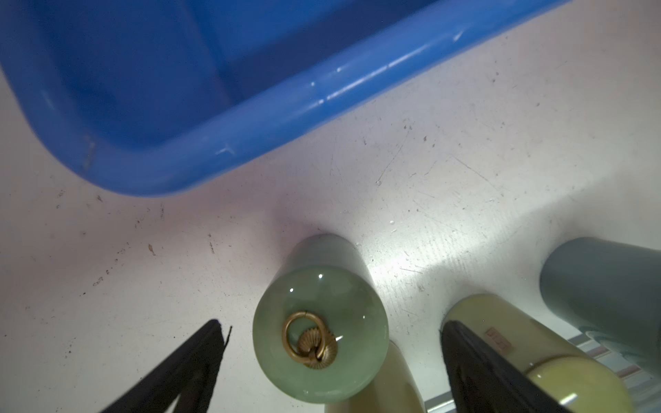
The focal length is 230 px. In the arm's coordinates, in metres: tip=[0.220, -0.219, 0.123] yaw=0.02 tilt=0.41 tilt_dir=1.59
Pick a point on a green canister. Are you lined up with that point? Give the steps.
Green canister: at (320, 323)
Going straight down, the gripper lands at: (332, 300)
Offset right in the picture ≈ -0.005 m
Offset up in the picture ≈ -0.009 m
Picture right, in the arm's axes = (cos(yaw), sin(yaw)) = (cos(0.02), sin(0.02)) = (1.000, 0.020)
Picture up, in the arm's axes = (-sin(yaw), cos(yaw)) = (-0.020, 1.000)
Move = offset right × picture right + offset up × picture up = -0.005 × (1.000, 0.020) + (-0.009) × (-0.020, 1.000) = (-0.005, -0.009) m
Target = tip + move = (0.220, -0.219) + (-0.005, -0.009) = (0.215, -0.228) m
Length of the move = √((-0.005)² + (-0.009)²) = 0.010 m
Lined up (within 0.02 m)? 0.010 < 0.02, so yes
